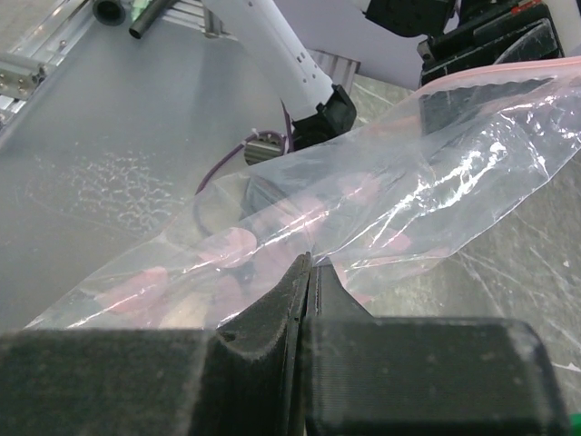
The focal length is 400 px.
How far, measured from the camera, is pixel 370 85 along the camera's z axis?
79.3cm

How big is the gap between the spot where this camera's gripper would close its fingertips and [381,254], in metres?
0.037

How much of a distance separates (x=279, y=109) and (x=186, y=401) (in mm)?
723

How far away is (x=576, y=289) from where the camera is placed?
609mm

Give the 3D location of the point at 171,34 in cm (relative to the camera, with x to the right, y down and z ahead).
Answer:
(-23.0, -35.6, 78.7)

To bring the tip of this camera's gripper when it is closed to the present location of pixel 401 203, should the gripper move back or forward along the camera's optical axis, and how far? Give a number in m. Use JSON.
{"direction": "forward", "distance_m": 0.026}

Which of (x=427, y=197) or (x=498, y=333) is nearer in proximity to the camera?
(x=498, y=333)

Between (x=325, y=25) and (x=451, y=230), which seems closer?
(x=451, y=230)

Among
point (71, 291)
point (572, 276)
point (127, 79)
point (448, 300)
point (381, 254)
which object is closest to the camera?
point (381, 254)

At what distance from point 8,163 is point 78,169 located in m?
0.094

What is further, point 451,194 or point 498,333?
point 451,194

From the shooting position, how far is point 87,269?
54.3cm

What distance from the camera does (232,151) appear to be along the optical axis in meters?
0.657

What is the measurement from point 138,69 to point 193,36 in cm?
13.6

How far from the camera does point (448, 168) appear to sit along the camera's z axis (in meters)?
0.176

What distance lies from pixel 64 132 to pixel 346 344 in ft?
2.380

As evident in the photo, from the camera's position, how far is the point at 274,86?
0.530 m

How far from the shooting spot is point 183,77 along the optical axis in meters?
0.734

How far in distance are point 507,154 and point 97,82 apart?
71.2 centimetres

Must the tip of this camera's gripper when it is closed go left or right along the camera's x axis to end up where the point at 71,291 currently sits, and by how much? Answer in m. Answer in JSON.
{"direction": "left", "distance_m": 0.285}

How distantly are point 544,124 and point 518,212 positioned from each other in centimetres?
57.8

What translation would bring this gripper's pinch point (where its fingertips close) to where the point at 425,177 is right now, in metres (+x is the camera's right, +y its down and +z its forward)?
(0.053, -0.037, 0.027)

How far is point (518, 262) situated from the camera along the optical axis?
62.1cm

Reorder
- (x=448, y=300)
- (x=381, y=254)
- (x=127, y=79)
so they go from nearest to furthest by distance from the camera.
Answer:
(x=381, y=254), (x=448, y=300), (x=127, y=79)

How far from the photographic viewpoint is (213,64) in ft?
2.497

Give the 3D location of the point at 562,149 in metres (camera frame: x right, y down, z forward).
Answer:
(0.130, -0.033, 0.176)

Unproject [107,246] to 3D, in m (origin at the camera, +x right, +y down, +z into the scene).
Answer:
(-0.247, 0.039, 0.561)
